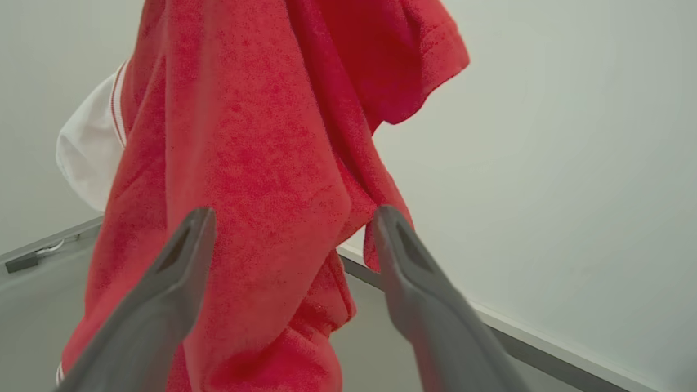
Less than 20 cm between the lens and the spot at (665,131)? No
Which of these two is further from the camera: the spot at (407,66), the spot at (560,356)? The spot at (560,356)
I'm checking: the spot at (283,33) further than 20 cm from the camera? No
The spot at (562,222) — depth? 57 cm
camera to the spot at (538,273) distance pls 62 cm
